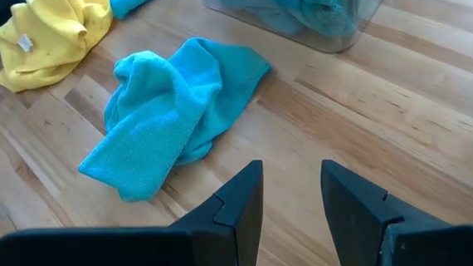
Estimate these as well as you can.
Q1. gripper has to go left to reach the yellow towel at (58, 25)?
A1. yep

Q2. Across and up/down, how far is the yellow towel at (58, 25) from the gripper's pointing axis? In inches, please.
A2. 12.2 inches left, then 2.2 inches up

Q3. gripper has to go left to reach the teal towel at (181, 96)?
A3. yep

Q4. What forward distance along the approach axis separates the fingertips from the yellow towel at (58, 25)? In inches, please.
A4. 11.9 inches

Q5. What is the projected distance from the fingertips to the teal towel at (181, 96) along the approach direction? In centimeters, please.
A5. 15.7 centimeters

